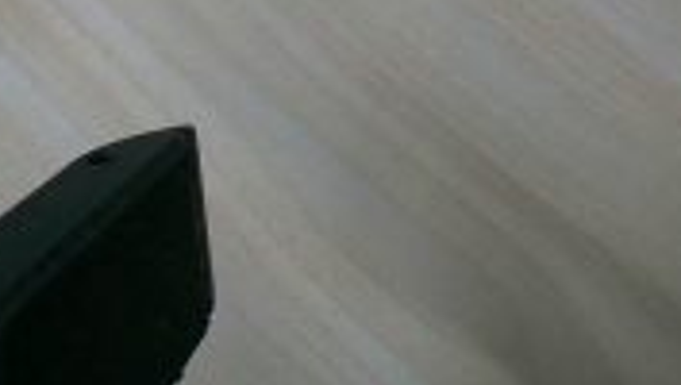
nearer the camera, the spot at pixel x=675, y=306 or the spot at pixel x=232, y=152:
spot at pixel x=675, y=306
depth to the spot at pixel x=405, y=379 (meters):
0.139
camera depth of the spot at pixel x=467, y=240 (meters):
0.135
the spot at pixel x=582, y=1 camera range (meters):
0.127
distance camera to the spot at pixel x=586, y=271 (meters):
0.129
